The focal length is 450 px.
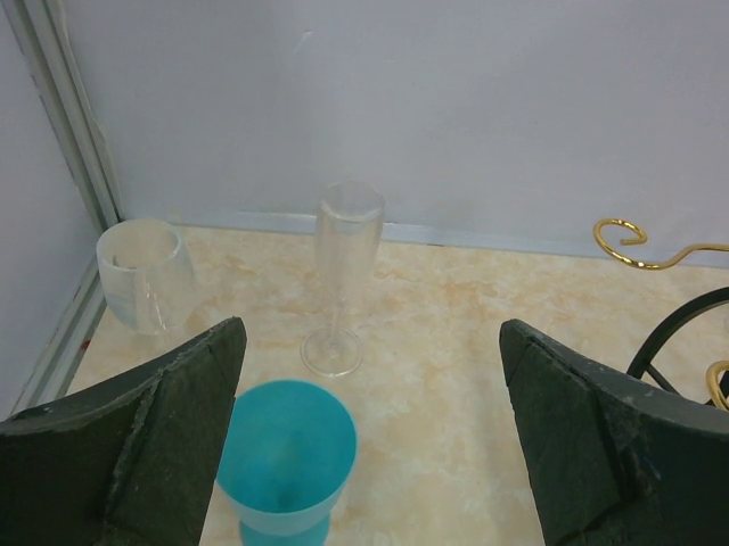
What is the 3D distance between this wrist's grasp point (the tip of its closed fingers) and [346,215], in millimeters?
220

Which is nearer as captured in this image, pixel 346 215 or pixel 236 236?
pixel 346 215

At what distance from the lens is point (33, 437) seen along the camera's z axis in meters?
0.058

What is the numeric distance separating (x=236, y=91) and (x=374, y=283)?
0.283m

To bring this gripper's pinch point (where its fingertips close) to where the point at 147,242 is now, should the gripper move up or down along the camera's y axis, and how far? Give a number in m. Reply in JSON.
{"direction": "up", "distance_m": 0.044}

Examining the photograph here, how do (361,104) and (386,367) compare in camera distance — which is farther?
(361,104)

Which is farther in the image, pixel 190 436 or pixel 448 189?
pixel 448 189

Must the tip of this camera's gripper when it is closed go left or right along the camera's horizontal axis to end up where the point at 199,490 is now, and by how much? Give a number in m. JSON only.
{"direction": "left", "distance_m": 0.044}

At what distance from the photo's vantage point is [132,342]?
46.9cm

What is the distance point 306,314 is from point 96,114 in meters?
0.345

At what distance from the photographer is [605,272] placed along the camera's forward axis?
66.1cm

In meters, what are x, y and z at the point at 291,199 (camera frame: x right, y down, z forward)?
(-0.111, -0.104, 0.623)

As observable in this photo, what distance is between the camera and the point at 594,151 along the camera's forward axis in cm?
58.3

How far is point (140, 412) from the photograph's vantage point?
0.084m

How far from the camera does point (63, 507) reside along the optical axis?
0.065 meters

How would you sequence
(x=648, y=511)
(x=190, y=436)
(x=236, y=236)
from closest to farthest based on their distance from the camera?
(x=648, y=511)
(x=190, y=436)
(x=236, y=236)

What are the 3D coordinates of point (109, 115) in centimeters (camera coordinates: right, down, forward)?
(-31.0, -18.9, 52.4)

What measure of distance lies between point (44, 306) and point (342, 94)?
41.5cm

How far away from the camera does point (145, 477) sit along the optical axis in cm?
8.6

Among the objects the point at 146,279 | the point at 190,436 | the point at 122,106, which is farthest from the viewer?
the point at 122,106

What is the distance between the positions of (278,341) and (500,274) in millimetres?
321

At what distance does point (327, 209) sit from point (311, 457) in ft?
0.590

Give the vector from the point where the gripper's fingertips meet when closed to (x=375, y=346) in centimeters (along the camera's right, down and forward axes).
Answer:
(0.5, 6.4, 36.1)

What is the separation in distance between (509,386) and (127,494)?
0.106m

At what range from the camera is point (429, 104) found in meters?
0.531

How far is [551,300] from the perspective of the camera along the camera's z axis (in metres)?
0.602

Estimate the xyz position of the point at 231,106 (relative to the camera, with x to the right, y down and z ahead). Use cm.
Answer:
(-16.4, -19.8, 52.3)
